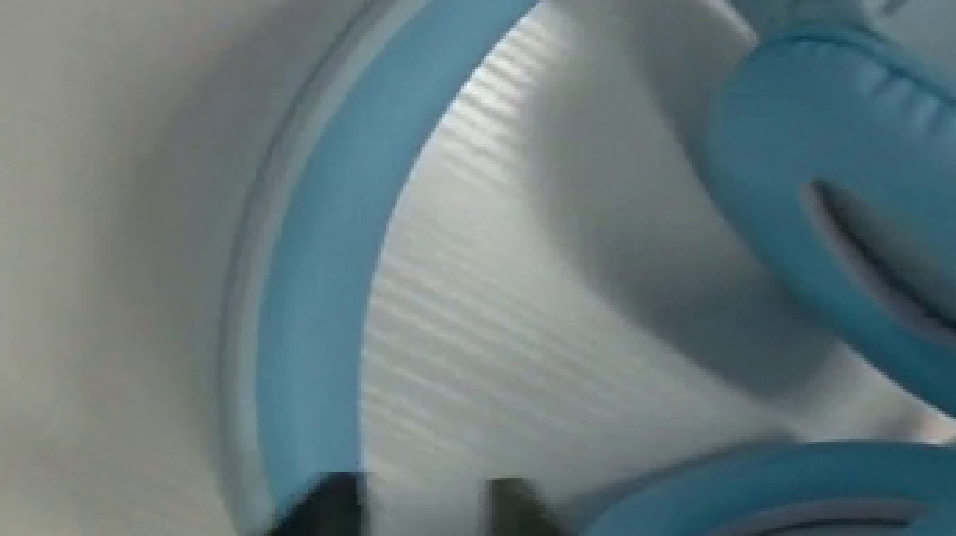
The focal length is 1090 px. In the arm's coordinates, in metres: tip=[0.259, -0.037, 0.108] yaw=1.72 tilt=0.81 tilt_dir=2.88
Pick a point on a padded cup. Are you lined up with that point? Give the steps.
Padded cup: pixel (935, 223)
Where the gripper would land, going straight down: (319, 425)
Error right in the picture: about 0.111 m
Error up in the picture: about 0.035 m
Picture right, in the arm's axes = (cos(yaw), sin(yaw)) = (cos(1.72), sin(1.72)) = (-0.149, 0.989)
Picture up, in the arm's axes = (-sin(yaw), cos(yaw)) = (-0.989, -0.149)
Move = error right * picture right + error up * picture up = 0.111 * (-0.149, 0.989) + 0.035 * (-0.989, -0.149) = (-0.051, 0.105) m
New position = tip + move = (0.259, -0.037) + (-0.051, 0.105) = (0.208, 0.068) m
Length of the move = sqrt((-0.051)^2 + 0.105^2) = 0.117 m
Lined up (within 0.02 m)? 0.117 >= 0.02, so no
